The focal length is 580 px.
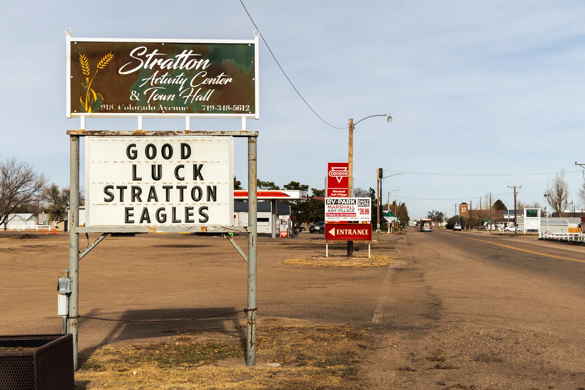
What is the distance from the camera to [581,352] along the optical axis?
7.57 meters

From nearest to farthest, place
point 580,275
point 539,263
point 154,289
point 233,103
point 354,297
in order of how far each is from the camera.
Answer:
1. point 233,103
2. point 354,297
3. point 154,289
4. point 580,275
5. point 539,263

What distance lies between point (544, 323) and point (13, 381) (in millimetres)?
8312

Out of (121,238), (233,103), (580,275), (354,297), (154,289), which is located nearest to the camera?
(233,103)

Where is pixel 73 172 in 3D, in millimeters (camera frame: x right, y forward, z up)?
(-2564, 6800, 258)

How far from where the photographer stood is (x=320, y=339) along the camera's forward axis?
8.35 metres

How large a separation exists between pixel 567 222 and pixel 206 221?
227 ft

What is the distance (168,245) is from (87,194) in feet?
115

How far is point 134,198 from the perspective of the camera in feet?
22.8

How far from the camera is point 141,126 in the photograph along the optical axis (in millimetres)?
7109

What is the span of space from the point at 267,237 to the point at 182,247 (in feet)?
86.1

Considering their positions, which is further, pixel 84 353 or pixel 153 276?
pixel 153 276

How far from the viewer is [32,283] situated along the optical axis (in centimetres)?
1772

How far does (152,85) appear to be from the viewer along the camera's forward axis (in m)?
7.23

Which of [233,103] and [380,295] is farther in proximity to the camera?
[380,295]

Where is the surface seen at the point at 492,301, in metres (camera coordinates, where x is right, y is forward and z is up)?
(4.39, 12.62, -2.34)

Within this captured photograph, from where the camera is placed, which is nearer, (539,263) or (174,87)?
(174,87)

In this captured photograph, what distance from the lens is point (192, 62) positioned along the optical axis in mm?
7236

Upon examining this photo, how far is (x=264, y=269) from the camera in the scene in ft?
74.4

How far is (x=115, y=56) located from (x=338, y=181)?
73.6 ft

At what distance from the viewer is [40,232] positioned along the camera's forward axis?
7555cm

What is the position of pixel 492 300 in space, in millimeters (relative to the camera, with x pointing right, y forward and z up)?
(4466, 12859, -2349)

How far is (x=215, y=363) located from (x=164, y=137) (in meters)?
2.80
